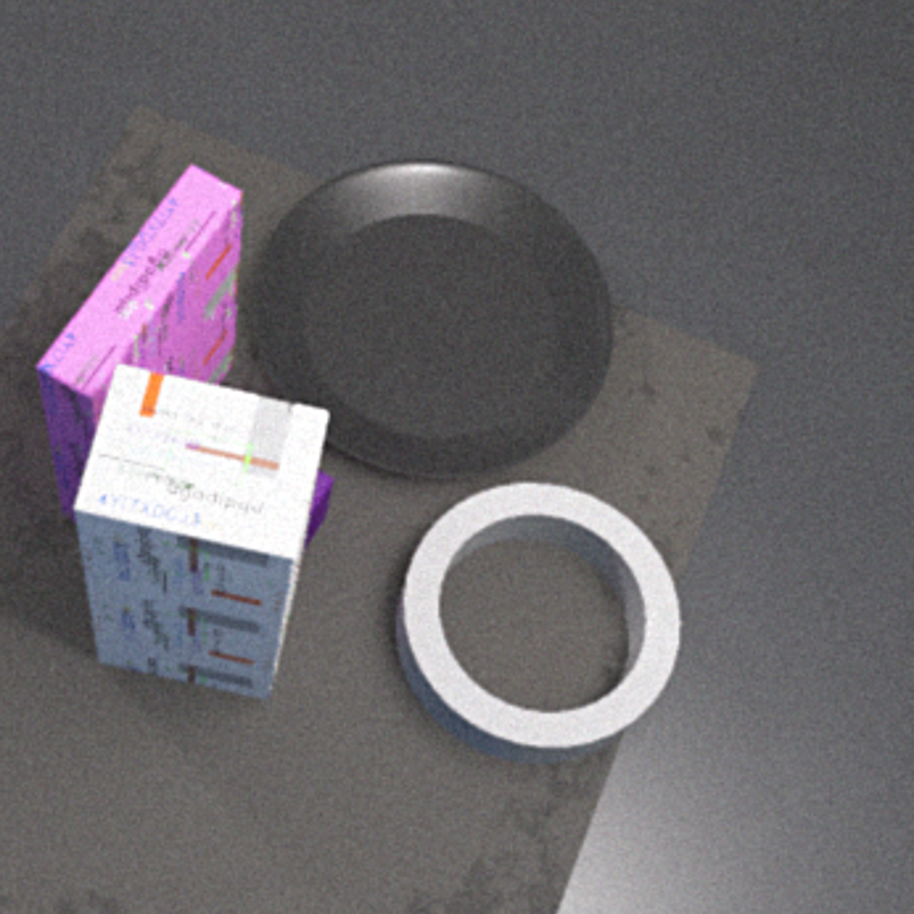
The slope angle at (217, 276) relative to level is 90°.
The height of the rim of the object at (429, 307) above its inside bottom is 0.008 m.
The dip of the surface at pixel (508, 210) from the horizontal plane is 23°.
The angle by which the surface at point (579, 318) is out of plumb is 68°.
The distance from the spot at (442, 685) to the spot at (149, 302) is 0.168 m.
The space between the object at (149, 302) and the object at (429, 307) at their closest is 0.010 m.
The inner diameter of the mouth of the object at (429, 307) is 0.141 m.
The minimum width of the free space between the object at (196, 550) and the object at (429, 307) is 0.052 m.
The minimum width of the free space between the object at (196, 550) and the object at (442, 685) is 0.039 m.
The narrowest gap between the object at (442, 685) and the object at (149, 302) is 0.102 m.
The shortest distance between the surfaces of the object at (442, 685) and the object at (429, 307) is 0.011 m.
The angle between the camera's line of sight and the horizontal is 63°.
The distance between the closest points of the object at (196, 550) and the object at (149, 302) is 0.008 m.
